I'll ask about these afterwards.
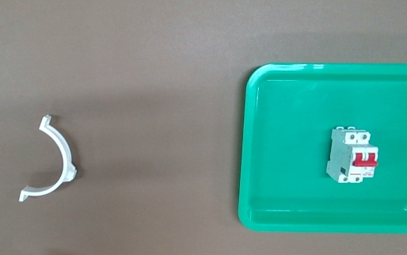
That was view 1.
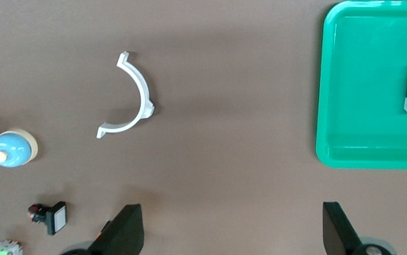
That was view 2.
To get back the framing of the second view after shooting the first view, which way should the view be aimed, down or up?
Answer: Down
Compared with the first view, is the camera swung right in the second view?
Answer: No
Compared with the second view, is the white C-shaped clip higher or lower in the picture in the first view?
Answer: Lower
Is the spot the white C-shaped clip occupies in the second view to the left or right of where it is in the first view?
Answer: Right
